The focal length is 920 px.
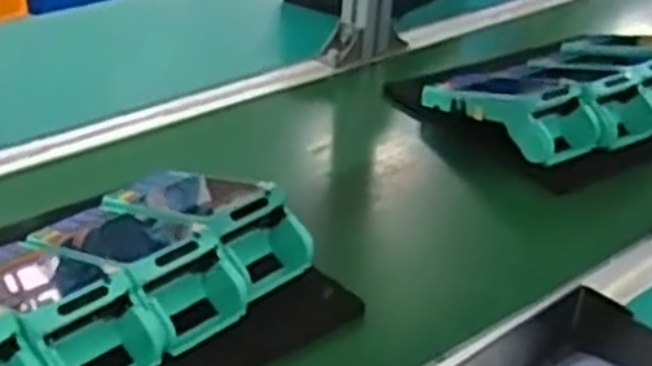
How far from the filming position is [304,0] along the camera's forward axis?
128.6 cm

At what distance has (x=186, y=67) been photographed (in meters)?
1.53

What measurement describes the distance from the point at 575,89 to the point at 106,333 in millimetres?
534

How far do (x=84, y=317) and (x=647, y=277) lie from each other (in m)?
0.44

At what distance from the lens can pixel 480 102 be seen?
3.058 ft

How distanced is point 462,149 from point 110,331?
474mm

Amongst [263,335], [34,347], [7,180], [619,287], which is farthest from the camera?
[7,180]

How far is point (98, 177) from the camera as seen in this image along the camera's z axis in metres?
0.93

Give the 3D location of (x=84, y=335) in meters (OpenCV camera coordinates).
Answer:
(-0.155, 0.098, 0.582)

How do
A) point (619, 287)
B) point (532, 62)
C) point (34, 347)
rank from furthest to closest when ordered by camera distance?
1. point (532, 62)
2. point (619, 287)
3. point (34, 347)

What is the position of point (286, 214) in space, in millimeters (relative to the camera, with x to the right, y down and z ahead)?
(-30, 24, 698)

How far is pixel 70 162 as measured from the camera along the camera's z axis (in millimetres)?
898

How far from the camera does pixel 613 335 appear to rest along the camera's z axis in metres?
0.63

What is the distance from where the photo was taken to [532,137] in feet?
2.89

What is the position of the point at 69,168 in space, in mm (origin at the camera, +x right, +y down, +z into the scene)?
(-253, -14, 899)

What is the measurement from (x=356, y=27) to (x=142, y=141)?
305 millimetres

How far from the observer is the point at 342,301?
0.68m

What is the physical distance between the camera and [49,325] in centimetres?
55.0

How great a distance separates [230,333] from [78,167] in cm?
35.5

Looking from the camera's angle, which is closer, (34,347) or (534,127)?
(34,347)

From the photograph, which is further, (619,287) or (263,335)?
(619,287)

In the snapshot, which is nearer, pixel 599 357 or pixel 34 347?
pixel 34 347

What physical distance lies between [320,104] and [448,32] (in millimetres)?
247
